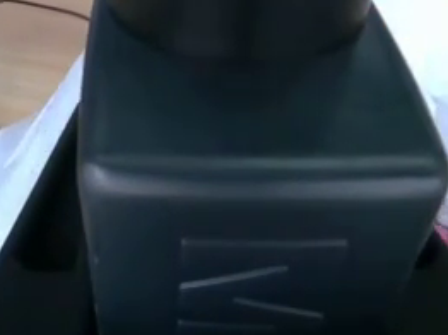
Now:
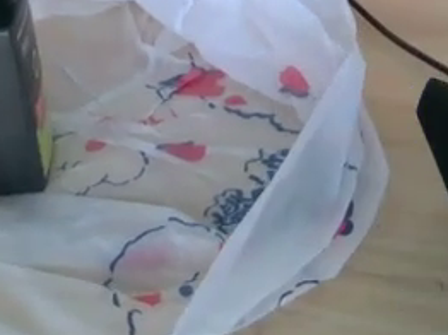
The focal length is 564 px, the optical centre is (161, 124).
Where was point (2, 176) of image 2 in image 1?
out of view
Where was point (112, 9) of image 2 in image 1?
hidden
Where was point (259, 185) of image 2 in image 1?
out of view
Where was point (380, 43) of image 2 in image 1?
out of view
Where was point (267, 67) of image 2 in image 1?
out of view
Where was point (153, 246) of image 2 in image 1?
out of view
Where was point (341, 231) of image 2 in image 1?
out of view
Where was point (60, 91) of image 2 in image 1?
hidden
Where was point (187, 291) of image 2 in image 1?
out of view
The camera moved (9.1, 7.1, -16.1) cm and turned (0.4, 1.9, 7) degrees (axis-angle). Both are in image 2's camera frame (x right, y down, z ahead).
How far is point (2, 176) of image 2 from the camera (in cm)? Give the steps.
Match in image 1: out of view, so can't triangulate
Estimated depth ≈ 30.7 cm
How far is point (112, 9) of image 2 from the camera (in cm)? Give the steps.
Match in image 1: hidden, so can't triangulate
Estimated depth ≈ 43.7 cm
